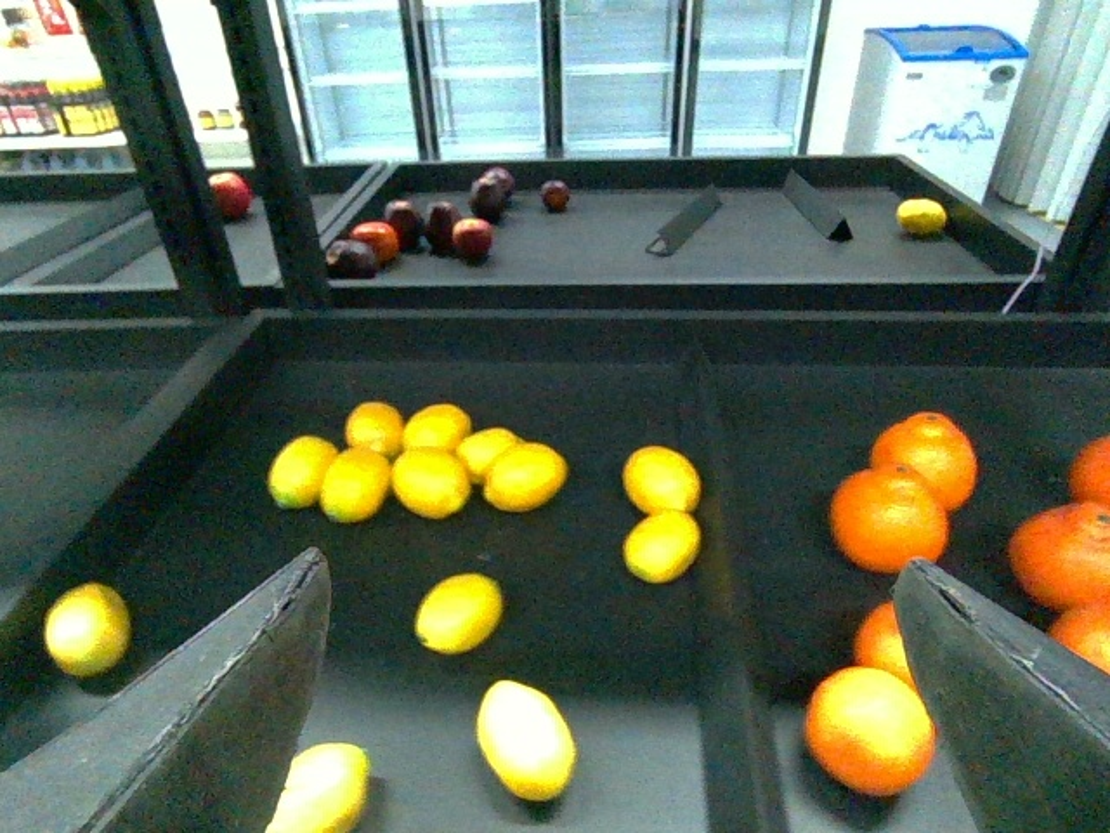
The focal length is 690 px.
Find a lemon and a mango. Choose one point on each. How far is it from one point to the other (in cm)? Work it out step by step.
Lemon: at (460, 611), depth ≈ 56.2 cm
Mango: at (524, 738), depth ≈ 45.4 cm
Offset across the image ≈ 7.9 cm
Depth offset = 56.2 - 45.4 = 10.8 cm
Straight-line distance = sqrt(offset across the image^2 + depth offset^2) = sqrt(7.9^2 + 10.8^2) = 13.4 cm
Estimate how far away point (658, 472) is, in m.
0.680
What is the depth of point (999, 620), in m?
0.083
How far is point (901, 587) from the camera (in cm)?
10.1
